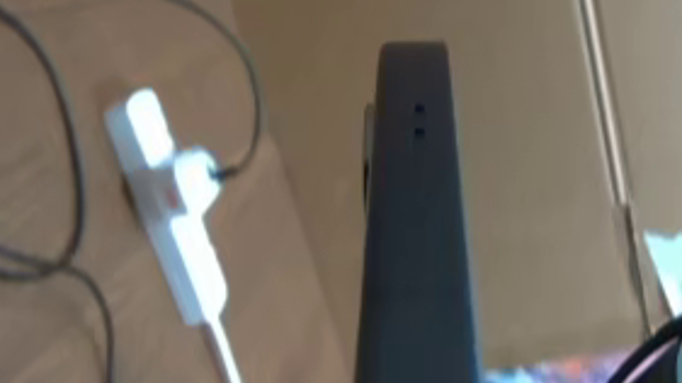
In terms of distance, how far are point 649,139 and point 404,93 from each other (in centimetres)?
96.7

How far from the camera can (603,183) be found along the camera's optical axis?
3.378 ft

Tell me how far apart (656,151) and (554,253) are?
197 mm

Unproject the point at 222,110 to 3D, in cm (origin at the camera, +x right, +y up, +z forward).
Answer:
(-13.3, 9.4, 92.3)

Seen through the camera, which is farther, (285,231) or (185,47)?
(285,231)

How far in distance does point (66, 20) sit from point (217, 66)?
29.9cm

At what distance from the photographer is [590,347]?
1.12m

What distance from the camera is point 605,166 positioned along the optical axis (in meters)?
1.02

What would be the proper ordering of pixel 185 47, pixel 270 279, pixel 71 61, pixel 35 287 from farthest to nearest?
pixel 270 279 → pixel 185 47 → pixel 71 61 → pixel 35 287

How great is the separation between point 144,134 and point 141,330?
0.16m

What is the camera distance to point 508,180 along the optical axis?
105.3 centimetres

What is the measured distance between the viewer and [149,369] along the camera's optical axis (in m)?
0.66

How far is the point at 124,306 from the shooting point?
64.1 centimetres

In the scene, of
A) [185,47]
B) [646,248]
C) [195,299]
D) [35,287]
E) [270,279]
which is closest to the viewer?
[35,287]

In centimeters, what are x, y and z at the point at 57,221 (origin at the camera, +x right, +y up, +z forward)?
(-19.7, -2.1, 58.0)

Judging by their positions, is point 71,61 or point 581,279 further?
point 581,279

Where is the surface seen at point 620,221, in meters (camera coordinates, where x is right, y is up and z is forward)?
(0.381, -0.042, 1.045)

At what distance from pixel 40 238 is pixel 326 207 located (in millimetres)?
593

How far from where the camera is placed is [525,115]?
101.7 cm

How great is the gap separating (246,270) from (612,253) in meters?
0.51

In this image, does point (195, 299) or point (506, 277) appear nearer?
point (195, 299)

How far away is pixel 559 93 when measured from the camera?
998 mm

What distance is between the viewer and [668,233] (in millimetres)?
1039
